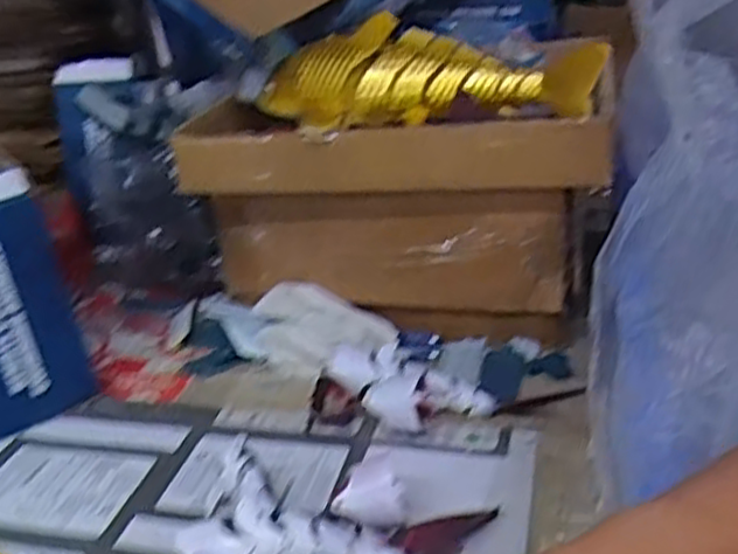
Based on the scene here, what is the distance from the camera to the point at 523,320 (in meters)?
0.765

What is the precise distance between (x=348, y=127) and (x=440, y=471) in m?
0.295

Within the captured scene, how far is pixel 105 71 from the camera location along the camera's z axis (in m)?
0.977

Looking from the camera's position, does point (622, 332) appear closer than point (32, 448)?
Yes

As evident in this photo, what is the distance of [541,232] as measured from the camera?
70.6 centimetres

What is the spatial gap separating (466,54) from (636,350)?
26.6 cm

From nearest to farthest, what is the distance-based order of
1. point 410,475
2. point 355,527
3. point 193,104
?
point 355,527, point 410,475, point 193,104

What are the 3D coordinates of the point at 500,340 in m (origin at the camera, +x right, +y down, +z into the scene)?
(0.125, 0.060, 0.781)

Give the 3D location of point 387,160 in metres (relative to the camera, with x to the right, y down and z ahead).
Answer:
(0.015, -0.096, 0.676)

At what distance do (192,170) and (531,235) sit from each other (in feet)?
0.996

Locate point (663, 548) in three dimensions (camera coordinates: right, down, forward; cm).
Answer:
(9.2, 8.5, 25.8)

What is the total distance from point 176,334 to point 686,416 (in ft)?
1.738

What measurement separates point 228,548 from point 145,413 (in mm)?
255

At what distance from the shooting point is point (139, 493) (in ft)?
2.028

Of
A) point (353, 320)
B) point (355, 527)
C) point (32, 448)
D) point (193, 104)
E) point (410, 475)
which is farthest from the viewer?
point (193, 104)

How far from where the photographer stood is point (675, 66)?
2.423 ft

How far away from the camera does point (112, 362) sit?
0.816 meters

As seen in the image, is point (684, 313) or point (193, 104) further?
point (193, 104)

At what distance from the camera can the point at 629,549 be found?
256 millimetres

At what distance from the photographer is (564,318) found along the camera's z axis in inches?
29.85

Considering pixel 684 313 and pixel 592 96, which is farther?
pixel 592 96

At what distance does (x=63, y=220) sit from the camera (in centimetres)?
98.6

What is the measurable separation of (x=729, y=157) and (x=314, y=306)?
14.78 inches
